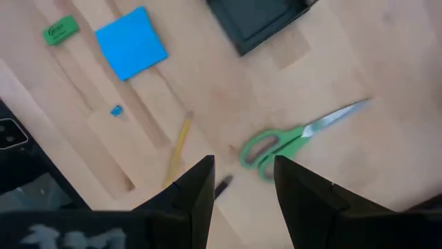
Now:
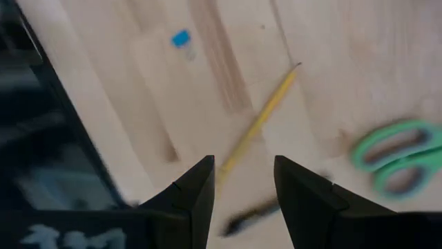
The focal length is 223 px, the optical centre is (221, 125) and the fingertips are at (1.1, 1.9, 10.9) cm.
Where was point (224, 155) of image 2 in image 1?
[163, 177]
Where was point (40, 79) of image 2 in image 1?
[31, 153]
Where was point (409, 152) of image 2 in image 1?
[272, 150]
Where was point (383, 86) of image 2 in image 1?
[244, 113]
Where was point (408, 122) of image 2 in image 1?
[267, 131]
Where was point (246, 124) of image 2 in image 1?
[170, 154]
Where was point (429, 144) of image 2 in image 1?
[281, 143]
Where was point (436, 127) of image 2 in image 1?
[282, 131]
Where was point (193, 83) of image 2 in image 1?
[130, 135]
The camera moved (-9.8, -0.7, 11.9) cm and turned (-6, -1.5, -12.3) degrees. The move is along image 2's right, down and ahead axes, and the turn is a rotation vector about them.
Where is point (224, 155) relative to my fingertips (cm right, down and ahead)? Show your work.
In image 1: (163, 177)
Lens distortion: small
Without the rotation = (163, 177) rotated by (6, 1.5, 12.3) degrees = (163, 140)
Parallax in x = 163 − 224 = -61 px
Pixels from centre = 163 − 221 = -58 px
Depth = (focal length × move right − pixels from centre × move ahead) / parallax = (223 × (-9.8) − (-58) × 11.9) / (-61) = (-2185.4 − (-690.2)) / (-61) = -1495.2 / (-61) = 24.5 cm
Right of the camera = (x − centre x) × depth / focal length = (224 − 221) × 24.5 / 223 = 0.3 cm
Down from the camera = (y − centre y) × depth / focal length = (155 − 125) × 24.5 / 223 = 3.3 cm
Offset = (right, down, depth) − fingertips = (0.3, 3.3, 24.5) − (1.1, 1.9, 10.9) = (-0.8, 1.4, 13.6) cm
Is that point where the fingertips would close? no
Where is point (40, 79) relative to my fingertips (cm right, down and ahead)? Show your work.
In image 1: (31, 153)
Lens distortion: small
Without the rotation = (31, 153) rotated by (6, 1.5, 12.3) degrees = (41, 90)
Parallax in y = 90 − 79 = 11 px
Pixels from centre = 90 − 125 = -35 px
Depth = (focal length × move down − pixels from centre × move ahead) / parallax = (223 × (-0.7) − (-35) × 11.9) / 11 = (-156.1 − (-416.5)) / 11 = 260.4 / 11 = 23.7 cm
Right of the camera ≈ -19.6 cm
Down from the camera ≈ -5.0 cm
Offset = (right, down, depth) − fingertips = (-19.6, -5.0, 23.7) − (1.1, 1.9, 10.9) = (-20.7, -6.9, 12.8) cm
Is that point where the fingertips would close? no
